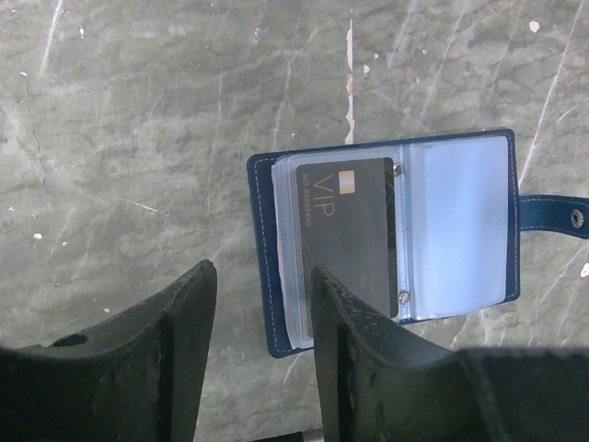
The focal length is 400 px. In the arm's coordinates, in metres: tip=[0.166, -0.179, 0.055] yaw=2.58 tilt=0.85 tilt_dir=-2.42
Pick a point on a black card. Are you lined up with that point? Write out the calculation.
Black card: at (350, 231)
Spot straight below the gripper: (235, 250)
Gap right in the image: about 0.055 m
Gap up in the image: about 0.010 m
Image right, in the arm's axes = (cos(yaw), sin(yaw)) = (cos(2.58), sin(2.58)) = (-0.846, 0.533)
Image up, in the arm's axes = (-sin(yaw), cos(yaw)) = (-0.533, -0.846)
Move = gap right * image right + gap up * image up = 0.055 * (-0.846, 0.533) + 0.010 * (-0.533, -0.846) = (-0.052, 0.021) m
New position = tip + move = (0.166, -0.179) + (-0.052, 0.021) = (0.114, -0.158) m
Distance to move = sqrt((-0.052)^2 + 0.021^2) = 0.056 m
Lined up (within 0.02 m)? 0.056 >= 0.02, so no
